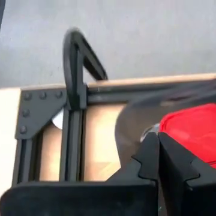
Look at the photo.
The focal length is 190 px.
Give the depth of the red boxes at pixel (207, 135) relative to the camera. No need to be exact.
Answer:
120 millimetres
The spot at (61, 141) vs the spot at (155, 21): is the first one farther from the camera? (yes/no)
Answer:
No
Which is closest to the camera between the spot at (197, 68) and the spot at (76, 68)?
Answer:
The spot at (76, 68)
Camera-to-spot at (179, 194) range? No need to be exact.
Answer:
62 millimetres
